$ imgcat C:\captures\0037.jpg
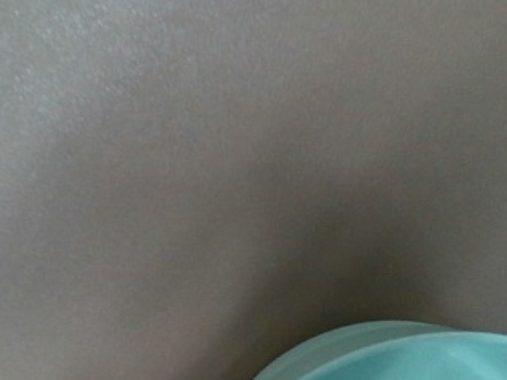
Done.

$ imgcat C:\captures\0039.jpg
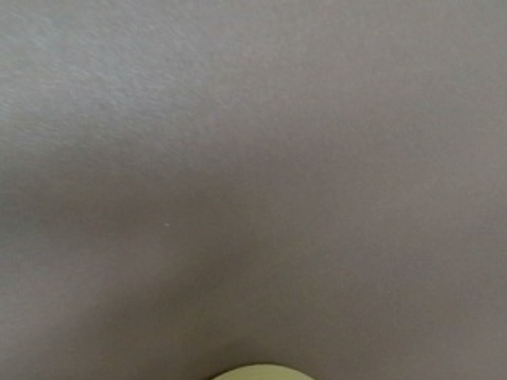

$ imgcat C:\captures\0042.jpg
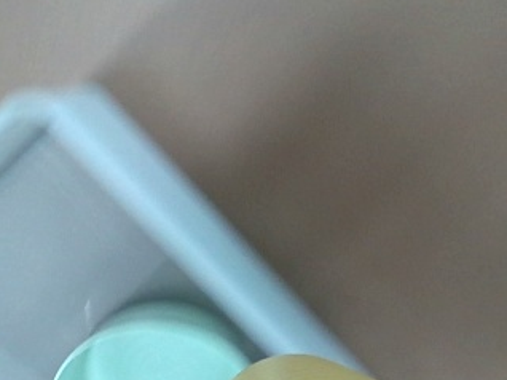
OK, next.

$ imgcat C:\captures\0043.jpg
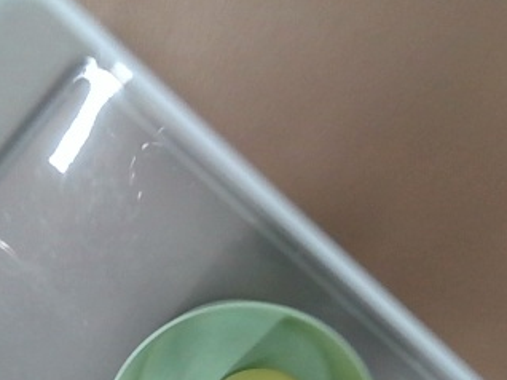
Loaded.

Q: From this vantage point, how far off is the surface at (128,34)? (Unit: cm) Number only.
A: 28.0
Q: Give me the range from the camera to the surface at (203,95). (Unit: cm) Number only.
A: 28.5
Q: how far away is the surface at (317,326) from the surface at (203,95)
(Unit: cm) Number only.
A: 11.6
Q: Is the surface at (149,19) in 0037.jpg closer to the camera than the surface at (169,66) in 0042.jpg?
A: yes
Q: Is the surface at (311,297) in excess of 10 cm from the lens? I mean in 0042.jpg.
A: yes
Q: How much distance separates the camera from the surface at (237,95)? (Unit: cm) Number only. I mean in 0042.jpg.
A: 32.7
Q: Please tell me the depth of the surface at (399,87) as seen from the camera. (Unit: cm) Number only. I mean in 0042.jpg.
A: 33.0
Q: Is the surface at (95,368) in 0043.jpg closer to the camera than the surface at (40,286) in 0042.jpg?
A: yes
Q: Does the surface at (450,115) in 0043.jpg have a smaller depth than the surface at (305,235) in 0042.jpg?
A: yes
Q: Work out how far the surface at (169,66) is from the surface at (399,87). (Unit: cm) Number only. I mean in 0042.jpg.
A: 11.9
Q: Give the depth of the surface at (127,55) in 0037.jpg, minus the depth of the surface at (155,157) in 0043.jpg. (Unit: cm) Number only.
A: -12.7
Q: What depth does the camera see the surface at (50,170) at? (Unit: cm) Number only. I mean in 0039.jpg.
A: 18.0
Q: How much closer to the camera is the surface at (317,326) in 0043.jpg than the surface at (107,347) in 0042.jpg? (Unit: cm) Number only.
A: 9.0
